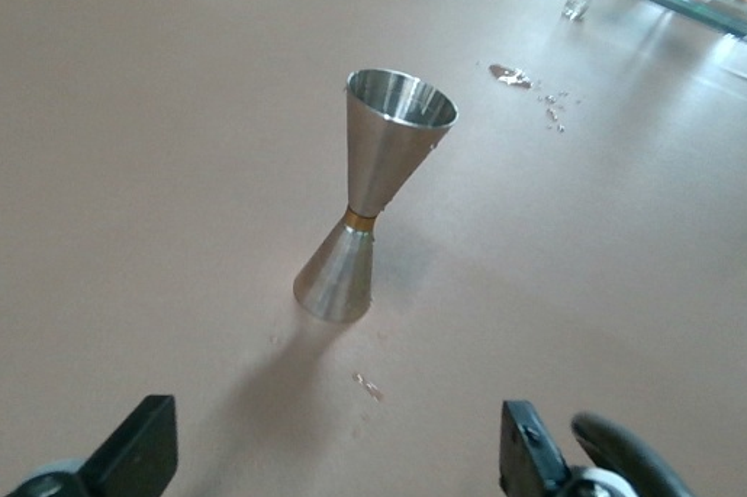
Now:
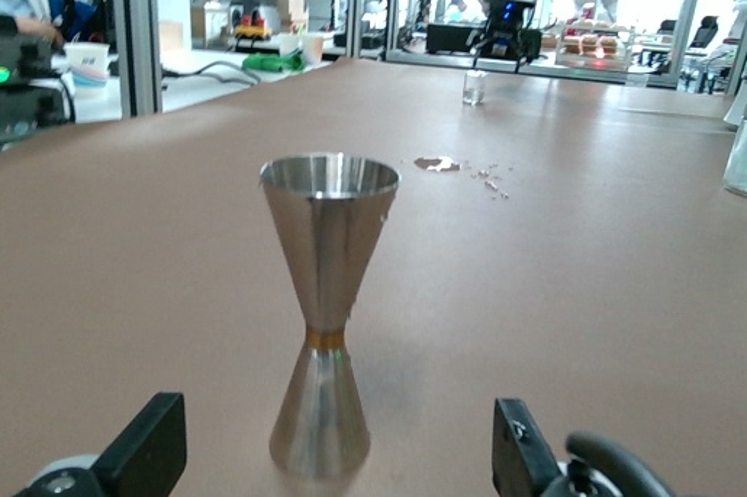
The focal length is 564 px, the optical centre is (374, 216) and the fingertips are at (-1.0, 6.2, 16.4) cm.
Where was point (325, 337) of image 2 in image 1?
[360, 219]
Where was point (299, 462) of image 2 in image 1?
[313, 303]
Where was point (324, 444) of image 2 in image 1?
[335, 296]
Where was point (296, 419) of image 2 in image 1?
[319, 271]
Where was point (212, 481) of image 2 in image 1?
[246, 296]
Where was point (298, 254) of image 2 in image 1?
[357, 155]
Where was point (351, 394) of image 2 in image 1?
[366, 267]
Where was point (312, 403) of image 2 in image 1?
[335, 264]
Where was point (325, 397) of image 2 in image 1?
[346, 263]
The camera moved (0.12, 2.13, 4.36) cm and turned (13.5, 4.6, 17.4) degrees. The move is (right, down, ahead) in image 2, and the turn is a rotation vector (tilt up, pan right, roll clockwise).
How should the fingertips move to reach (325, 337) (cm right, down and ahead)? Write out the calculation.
Same point in image 1: (360, 219)
Lens distortion: small
Corrected for the turn = (360, 219) rotated by (-13.5, -4.6, -17.4) degrees = (336, 364)
Disparity in y = 364 - 337 = 27 px
Pixels from centre = 364 - 216 = 148 px
Depth = (focal length · move down - pixels from centre · move ahead) / disparity = (564 · 2.13 - 148 · 4.36) / 27 = (1201.32 - 645.28) / 27 = 556.04 / 27 = 20.6 cm
Right of the camera = (x - centre x) · depth / focal length = (325 - 374) · 20.6 / 564 = -1.8 cm
Down from the camera = (y - centre y) · depth / focal length = (337 - 216) · 20.6 / 564 = 4.4 cm
Offset = (right, down, depth) - fingertips = (-1.8, 4.4, 20.6) - (-1.0, 6.2, 16.4) = (-0.8, -1.8, 4.2) cm
Between the fingers? no
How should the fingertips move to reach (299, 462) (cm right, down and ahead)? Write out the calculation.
Same point in image 1: (313, 303)
Lens distortion: small, but the shift is too small to rely on once the turn is undone
Depth ≈ 21.9 cm
Right of the camera = (x - centre x) · depth / focal length = (299 - 374) · 21.9 / 564 = -2.9 cm
Down from the camera = (y - centre y) · depth / focal length = (462 - 216) · 21.9 / 564 = 9.6 cm
Offset = (right, down, depth) - fingertips = (-2.9, 9.6, 21.9) - (-1.0, 6.2, 16.4) = (-1.9, 3.4, 5.5) cm
Between the fingers? no
